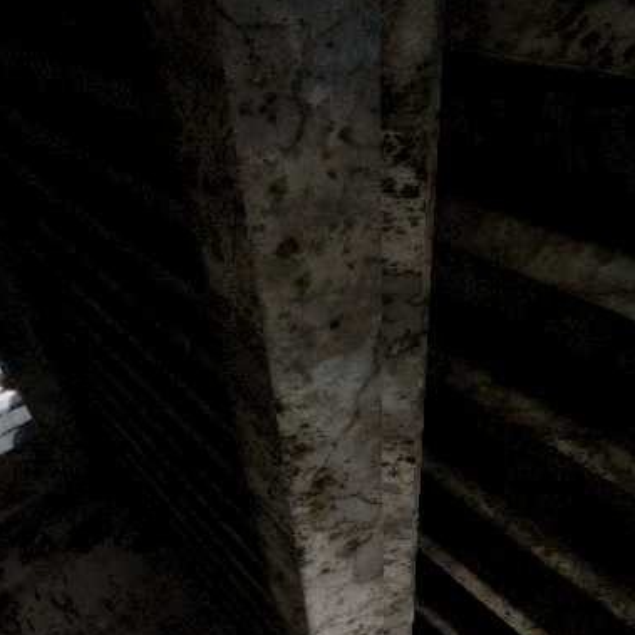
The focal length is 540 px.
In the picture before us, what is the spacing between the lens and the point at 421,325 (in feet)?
4.72

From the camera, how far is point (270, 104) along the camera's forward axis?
1040mm

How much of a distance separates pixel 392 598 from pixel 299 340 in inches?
57.2

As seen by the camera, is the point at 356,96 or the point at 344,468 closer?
the point at 356,96

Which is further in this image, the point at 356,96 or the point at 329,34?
the point at 356,96

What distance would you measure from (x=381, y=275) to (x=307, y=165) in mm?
362

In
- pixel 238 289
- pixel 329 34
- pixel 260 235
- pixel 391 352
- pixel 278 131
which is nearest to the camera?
pixel 329 34

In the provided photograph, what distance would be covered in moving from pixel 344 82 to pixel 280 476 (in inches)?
45.2

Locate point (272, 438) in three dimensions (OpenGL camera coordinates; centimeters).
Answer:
(-12, -34, -160)

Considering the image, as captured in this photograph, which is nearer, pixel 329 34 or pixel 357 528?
pixel 329 34

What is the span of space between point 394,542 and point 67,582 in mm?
6913

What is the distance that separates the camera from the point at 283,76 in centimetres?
102

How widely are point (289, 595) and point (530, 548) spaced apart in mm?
949

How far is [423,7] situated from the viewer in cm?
98

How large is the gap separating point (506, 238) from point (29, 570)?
8345 millimetres

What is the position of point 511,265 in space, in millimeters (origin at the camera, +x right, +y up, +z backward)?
(515, 137, -1352)

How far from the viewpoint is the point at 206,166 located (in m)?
1.19

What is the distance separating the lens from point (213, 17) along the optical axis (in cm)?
94

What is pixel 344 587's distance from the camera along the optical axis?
211cm

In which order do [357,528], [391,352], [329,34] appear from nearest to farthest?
[329,34]
[391,352]
[357,528]

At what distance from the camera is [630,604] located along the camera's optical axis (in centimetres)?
156

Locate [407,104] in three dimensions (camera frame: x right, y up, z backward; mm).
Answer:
(193, 453, -1097)

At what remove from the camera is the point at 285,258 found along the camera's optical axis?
1241mm
